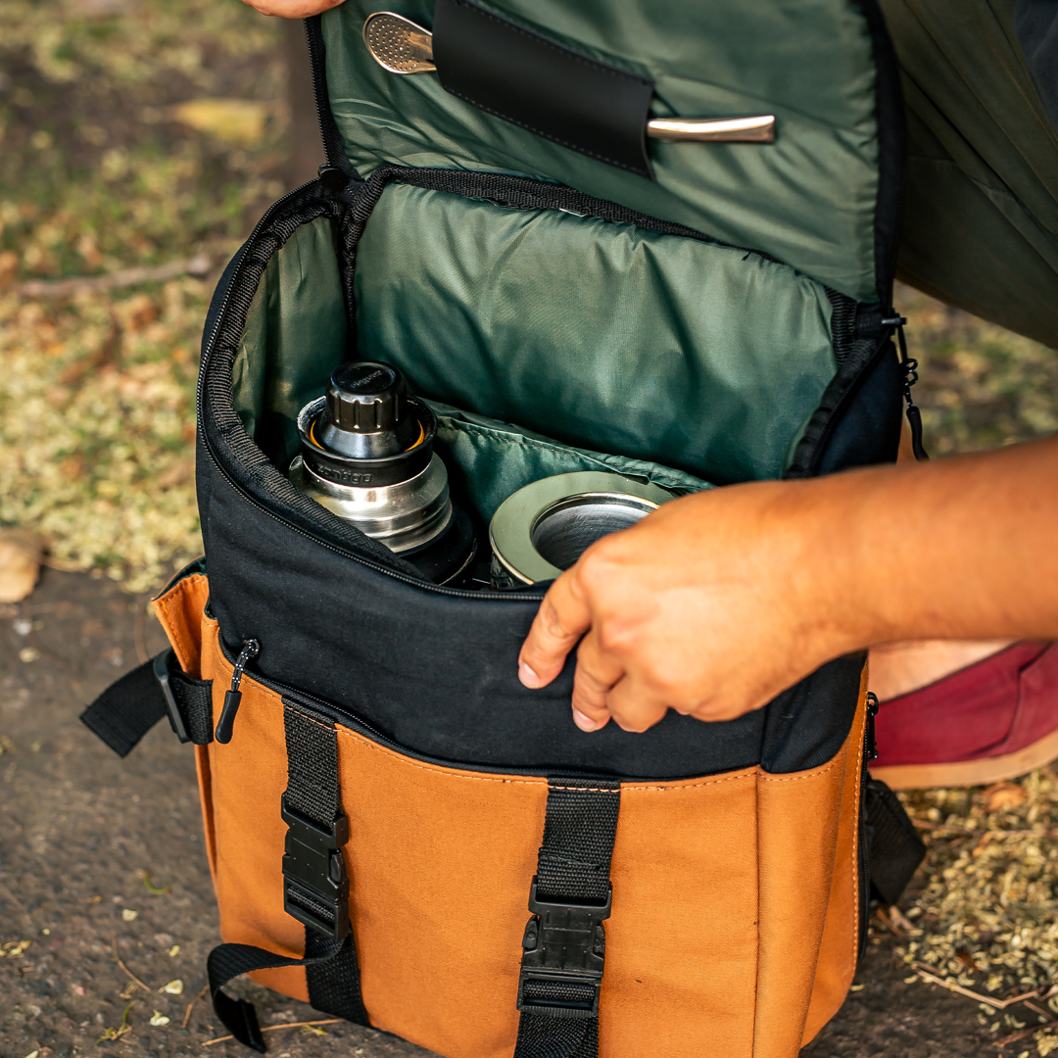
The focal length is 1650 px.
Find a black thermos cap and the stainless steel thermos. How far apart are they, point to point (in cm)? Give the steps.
Black thermos cap: pixel (366, 411), depth ~ 85.4 cm
Stainless steel thermos: pixel (383, 468), depth ~ 86.3 cm
Offset in the image plane ~ 3.0 cm
Depth offset = 86.3 - 85.4 = 0.9 cm
Total distance = sqrt(offset in the image plane**2 + depth offset**2) = sqrt(3.0**2 + 0.9**2) = 3.1 cm
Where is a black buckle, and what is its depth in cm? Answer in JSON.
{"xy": [316, 874], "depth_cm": 82.4}
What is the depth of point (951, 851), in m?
1.06
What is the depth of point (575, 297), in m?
0.93
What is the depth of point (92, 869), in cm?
102.6
